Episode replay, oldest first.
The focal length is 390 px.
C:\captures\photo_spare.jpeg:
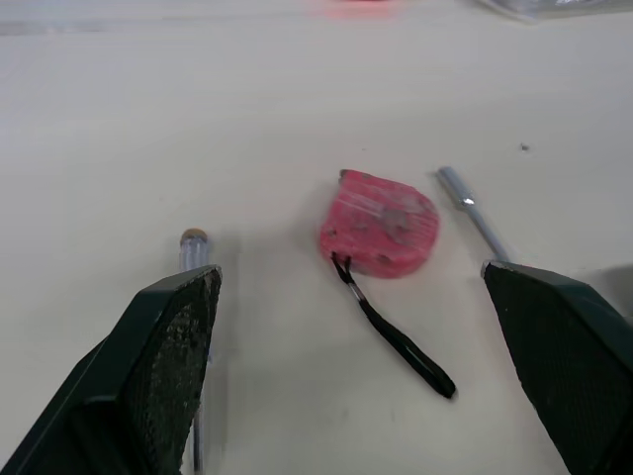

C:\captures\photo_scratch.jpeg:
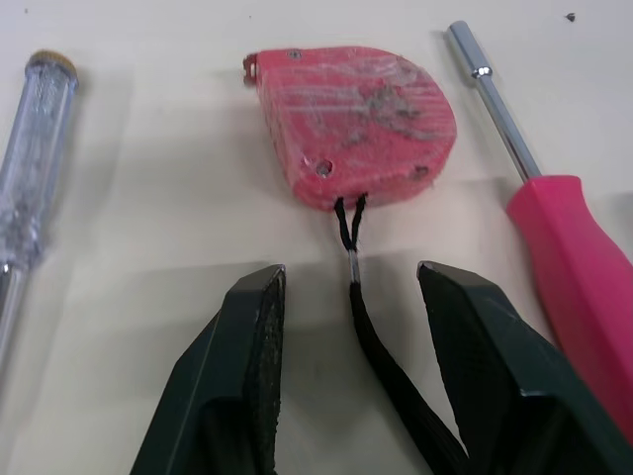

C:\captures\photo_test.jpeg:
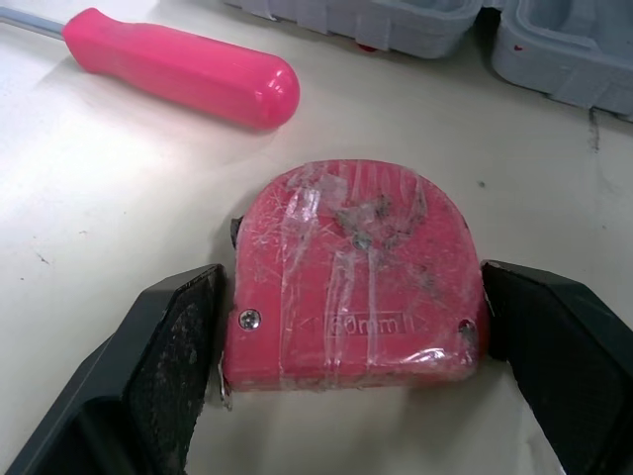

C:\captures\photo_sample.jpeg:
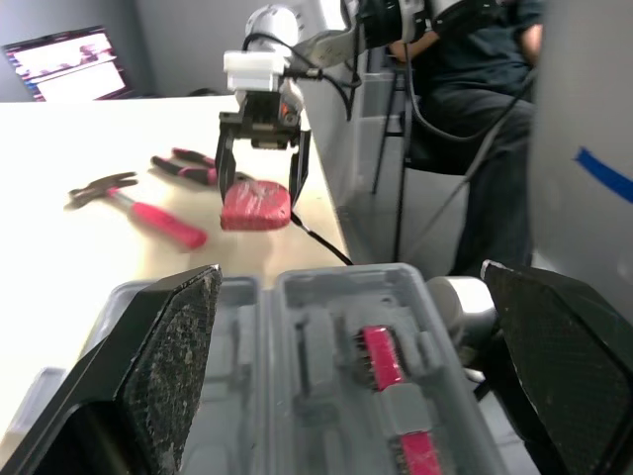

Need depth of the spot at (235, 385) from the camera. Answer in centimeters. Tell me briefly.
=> Looks like 23.7 centimetres.
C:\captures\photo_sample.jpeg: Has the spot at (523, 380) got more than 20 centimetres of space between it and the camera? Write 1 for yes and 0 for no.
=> 0
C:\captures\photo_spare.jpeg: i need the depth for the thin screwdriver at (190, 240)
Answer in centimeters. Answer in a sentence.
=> The thin screwdriver at (190, 240) sits about 18.8 centimetres away.
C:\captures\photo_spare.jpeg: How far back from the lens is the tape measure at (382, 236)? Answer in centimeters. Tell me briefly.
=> About 18.5 centimetres.
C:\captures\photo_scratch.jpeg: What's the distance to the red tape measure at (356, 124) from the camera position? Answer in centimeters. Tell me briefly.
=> 11.6 centimetres or so.
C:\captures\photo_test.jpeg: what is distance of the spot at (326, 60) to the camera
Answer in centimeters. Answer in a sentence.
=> I'd say 14.7 centimetres.
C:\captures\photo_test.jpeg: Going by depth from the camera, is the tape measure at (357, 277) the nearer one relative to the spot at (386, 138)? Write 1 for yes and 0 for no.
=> 1
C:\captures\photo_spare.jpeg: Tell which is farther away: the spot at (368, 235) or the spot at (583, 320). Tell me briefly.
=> Looks like the spot at (368, 235).
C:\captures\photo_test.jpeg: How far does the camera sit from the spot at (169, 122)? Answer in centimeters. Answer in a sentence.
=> It's 13.4 centimetres away.
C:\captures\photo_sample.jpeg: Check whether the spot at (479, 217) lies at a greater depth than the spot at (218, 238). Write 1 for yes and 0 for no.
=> 1
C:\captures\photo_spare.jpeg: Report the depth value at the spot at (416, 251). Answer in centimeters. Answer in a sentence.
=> I'd estimate 18.1 centimetres.
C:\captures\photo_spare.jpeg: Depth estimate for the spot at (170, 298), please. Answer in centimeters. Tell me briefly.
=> Maybe 7.3 centimetres.
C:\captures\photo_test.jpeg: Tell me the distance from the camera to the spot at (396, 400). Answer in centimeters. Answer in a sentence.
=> That's 8.9 centimetres.
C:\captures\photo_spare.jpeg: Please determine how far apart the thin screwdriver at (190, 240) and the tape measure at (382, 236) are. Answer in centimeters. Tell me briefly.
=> ~9.2 centimetres
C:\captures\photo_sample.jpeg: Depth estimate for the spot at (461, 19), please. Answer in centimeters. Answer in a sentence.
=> The spot at (461, 19) sits about 33.3 centimetres away.
